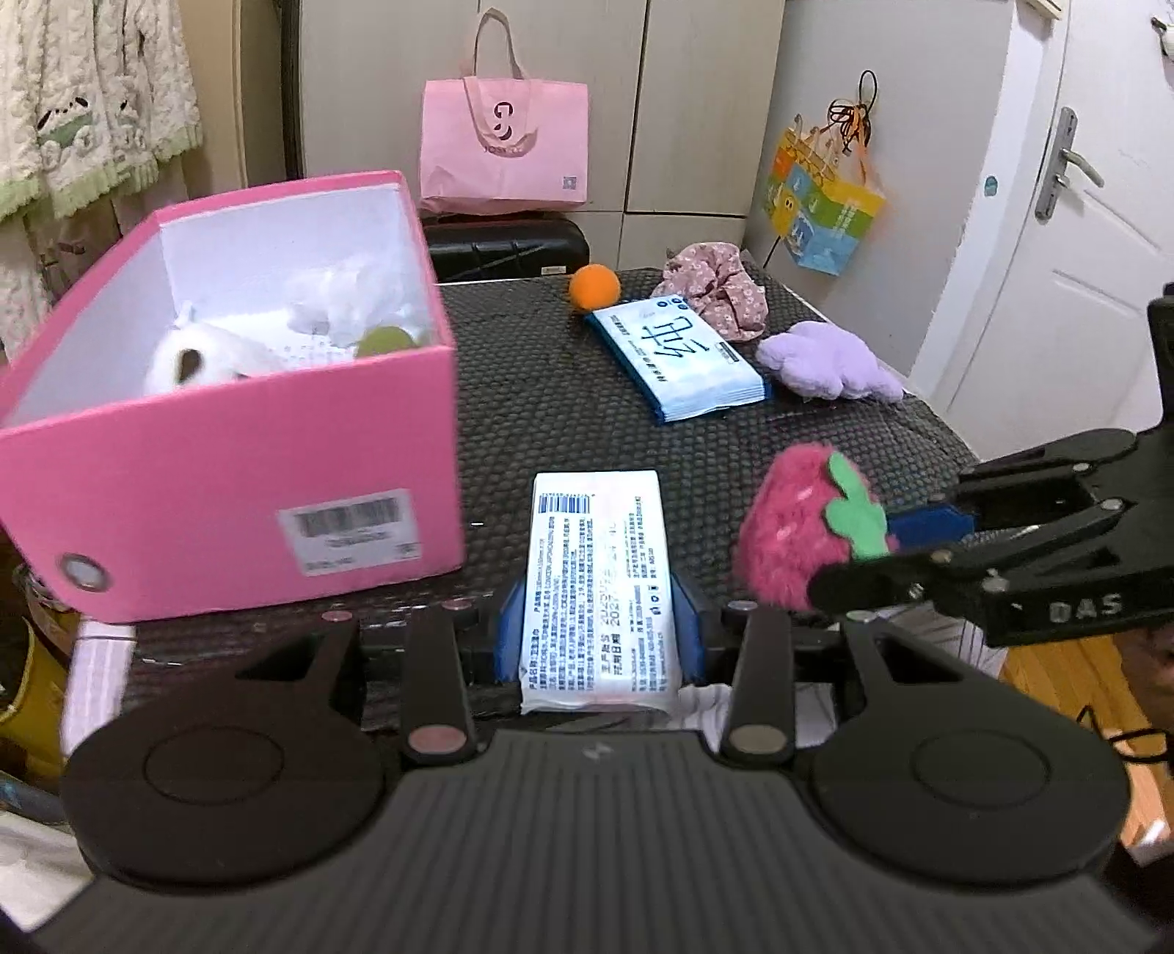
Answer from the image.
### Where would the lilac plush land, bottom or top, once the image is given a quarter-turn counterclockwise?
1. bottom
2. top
2

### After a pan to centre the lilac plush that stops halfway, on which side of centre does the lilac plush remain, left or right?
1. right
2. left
1

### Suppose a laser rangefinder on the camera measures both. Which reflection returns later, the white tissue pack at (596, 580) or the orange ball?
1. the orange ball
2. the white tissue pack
1

